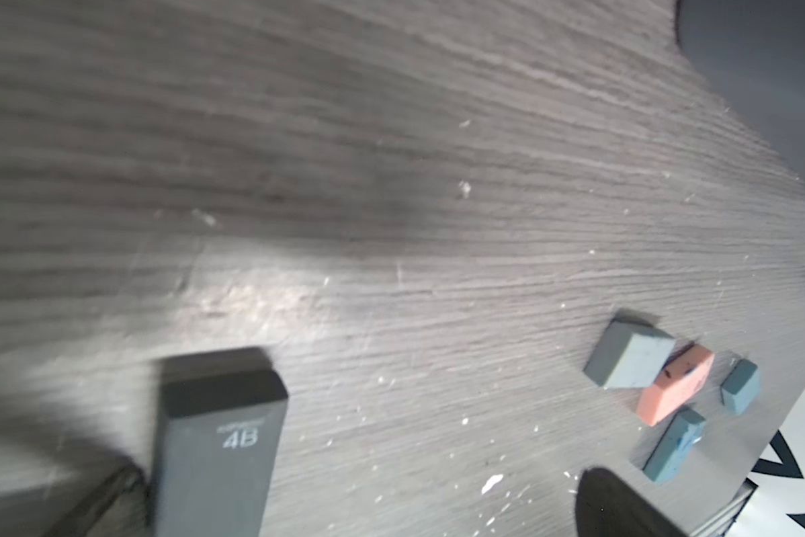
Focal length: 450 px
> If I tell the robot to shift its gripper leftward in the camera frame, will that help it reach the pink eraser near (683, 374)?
no
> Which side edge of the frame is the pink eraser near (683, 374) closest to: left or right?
right
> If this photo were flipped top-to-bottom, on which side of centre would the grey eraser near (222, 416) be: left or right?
left
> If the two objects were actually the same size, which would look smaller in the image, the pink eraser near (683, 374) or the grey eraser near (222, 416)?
the pink eraser
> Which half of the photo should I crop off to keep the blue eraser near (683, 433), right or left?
left
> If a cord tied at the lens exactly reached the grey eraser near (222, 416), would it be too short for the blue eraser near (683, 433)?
yes
